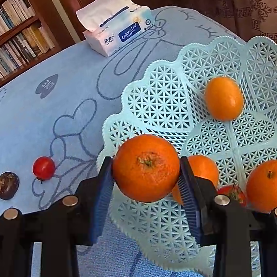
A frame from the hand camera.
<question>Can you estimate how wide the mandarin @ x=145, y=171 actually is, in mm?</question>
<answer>36 mm</answer>
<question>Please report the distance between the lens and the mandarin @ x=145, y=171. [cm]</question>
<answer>9.9 cm</answer>
